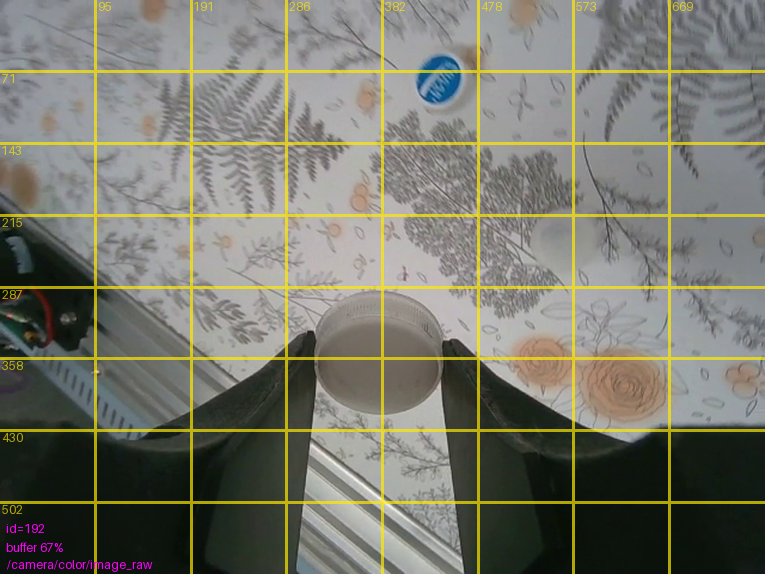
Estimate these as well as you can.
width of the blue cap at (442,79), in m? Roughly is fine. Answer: Around 0.03 m
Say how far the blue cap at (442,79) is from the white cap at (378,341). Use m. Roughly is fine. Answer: Around 0.17 m
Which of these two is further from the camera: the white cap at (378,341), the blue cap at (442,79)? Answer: The blue cap
